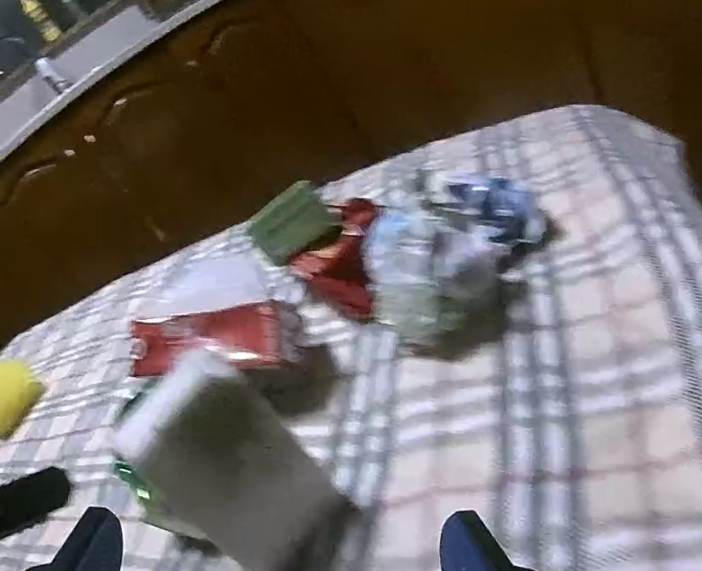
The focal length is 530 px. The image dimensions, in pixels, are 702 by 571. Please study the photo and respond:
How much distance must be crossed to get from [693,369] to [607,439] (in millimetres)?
44

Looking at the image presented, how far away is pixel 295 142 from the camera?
5.090 feet

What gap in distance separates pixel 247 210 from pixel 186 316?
1341 millimetres

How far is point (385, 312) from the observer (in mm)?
237

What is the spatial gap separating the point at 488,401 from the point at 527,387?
0.017 m

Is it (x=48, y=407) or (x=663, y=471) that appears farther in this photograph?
(x=48, y=407)

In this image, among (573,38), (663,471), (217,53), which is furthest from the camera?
(217,53)

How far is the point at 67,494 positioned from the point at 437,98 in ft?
3.718

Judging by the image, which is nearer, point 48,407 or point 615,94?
point 48,407

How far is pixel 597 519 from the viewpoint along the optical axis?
0.139 metres

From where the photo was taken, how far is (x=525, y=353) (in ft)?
0.698

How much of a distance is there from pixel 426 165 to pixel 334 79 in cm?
122.8

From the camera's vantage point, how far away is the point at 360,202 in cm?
28.9

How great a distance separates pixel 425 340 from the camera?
0.248 meters

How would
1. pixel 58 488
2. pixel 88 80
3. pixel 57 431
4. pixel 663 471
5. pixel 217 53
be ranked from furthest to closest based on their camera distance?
1. pixel 217 53
2. pixel 88 80
3. pixel 57 431
4. pixel 58 488
5. pixel 663 471

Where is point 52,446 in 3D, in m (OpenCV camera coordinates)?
(-0.232, 0.120, 0.347)

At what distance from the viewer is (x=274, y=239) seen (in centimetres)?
31.2

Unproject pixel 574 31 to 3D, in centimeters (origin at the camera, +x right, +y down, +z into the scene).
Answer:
(34.2, -39.0, 67.3)

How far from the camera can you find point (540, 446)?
0.174 metres

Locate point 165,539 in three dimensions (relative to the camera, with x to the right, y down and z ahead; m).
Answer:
(-0.089, 0.122, 0.221)

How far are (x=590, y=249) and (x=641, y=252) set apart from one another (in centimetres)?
2.8

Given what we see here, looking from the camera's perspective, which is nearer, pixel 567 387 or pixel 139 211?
pixel 567 387

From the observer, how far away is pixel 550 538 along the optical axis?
0.140 meters
